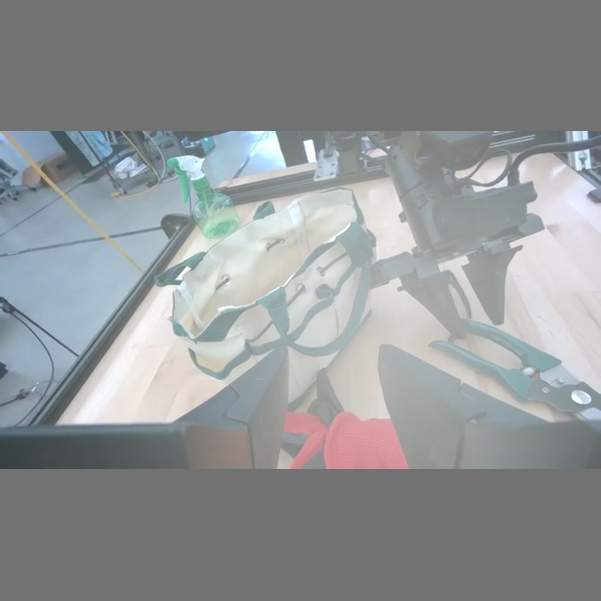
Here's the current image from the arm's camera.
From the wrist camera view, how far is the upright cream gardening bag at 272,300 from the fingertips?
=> approximately 0.122 metres
